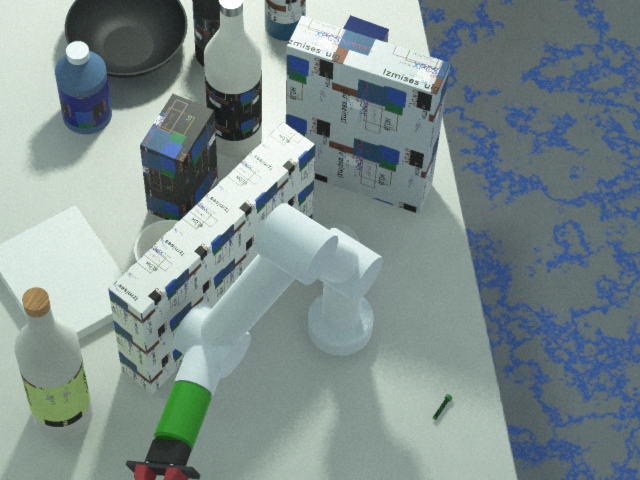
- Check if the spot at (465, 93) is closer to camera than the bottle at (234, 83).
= No.
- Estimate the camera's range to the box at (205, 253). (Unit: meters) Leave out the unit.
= 2.08
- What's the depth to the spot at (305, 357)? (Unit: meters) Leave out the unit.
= 2.25
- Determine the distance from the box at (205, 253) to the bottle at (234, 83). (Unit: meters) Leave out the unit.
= 0.29
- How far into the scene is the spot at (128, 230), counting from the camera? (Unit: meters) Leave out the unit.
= 2.34
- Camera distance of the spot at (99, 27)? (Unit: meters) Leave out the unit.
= 2.51
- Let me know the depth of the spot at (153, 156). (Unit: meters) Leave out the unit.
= 2.23
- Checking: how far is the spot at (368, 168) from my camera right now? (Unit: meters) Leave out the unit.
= 2.32
